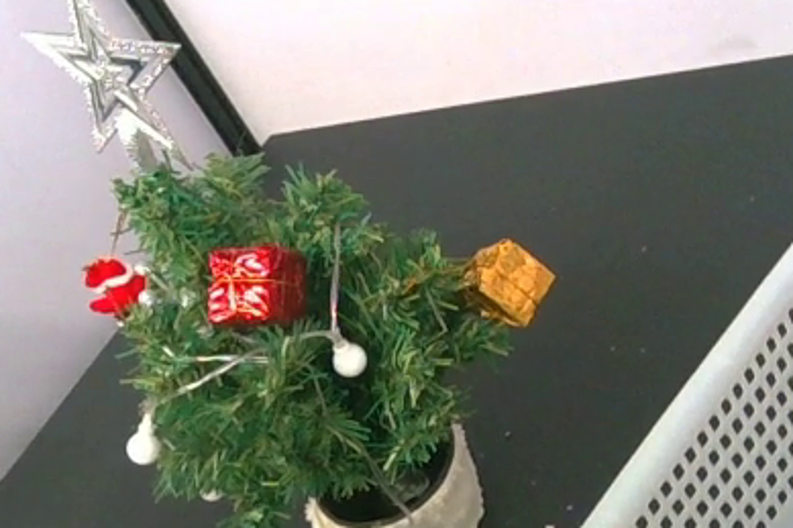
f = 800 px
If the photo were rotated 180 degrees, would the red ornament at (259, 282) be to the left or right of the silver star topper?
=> left
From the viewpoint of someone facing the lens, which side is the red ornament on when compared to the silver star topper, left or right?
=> left
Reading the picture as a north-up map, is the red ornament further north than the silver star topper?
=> no
